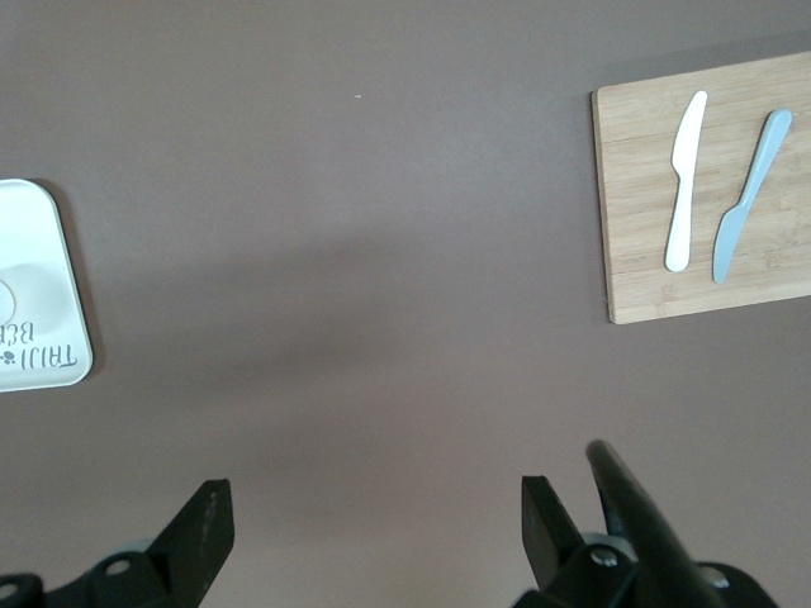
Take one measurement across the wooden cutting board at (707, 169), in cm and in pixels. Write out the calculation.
Real size ≈ 23.7 cm
Edges: (700, 71), (719, 308)
Size in pixels = √((719 − 700)² + (308 − 71)²) = 238 px
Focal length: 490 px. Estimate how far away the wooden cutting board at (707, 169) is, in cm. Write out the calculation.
Depth = focal length × real size / size in pixels = 490 × 23.7 / 238 = 48.8 cm
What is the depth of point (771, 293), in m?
0.51
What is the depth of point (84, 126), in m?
0.49
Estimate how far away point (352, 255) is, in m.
0.51
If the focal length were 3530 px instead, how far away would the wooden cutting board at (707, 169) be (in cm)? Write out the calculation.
Depth = focal length × real size / size in pixels = 3530 × 23.7 / 238 = 351.5 cm
